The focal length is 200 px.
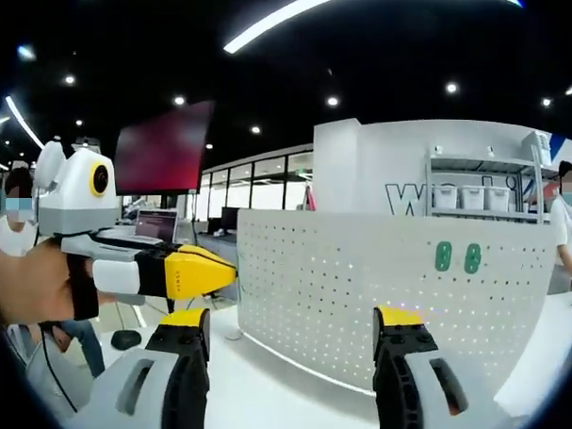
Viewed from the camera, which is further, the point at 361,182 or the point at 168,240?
the point at 361,182

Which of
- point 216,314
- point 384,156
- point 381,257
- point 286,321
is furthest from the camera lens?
point 384,156

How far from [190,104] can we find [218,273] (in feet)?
2.501

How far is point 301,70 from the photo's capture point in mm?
2243

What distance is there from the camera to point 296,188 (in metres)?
3.985

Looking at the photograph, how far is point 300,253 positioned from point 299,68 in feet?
9.108

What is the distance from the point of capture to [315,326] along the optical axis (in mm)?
359

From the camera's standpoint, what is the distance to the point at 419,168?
7.025ft

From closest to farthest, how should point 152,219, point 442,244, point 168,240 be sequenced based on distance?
point 442,244, point 168,240, point 152,219

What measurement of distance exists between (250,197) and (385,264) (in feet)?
15.532

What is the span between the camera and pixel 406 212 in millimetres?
2255

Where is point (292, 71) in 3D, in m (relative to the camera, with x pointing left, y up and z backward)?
(-0.078, 2.025, -2.285)

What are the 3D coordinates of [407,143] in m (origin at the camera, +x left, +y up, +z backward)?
(-1.652, 0.977, -2.235)

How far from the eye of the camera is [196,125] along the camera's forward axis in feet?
1.998

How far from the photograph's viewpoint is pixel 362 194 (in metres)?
2.642

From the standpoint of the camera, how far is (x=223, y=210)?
2.994 metres

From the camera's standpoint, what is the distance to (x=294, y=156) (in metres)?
4.063

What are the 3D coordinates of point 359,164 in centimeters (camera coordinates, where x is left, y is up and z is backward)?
(-100.8, 69.2, -255.8)

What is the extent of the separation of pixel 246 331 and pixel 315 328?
251 mm

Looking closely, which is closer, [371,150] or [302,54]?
[302,54]

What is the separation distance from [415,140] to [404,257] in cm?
269.0

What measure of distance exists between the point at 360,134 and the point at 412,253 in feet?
9.285

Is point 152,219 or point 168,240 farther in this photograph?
point 152,219
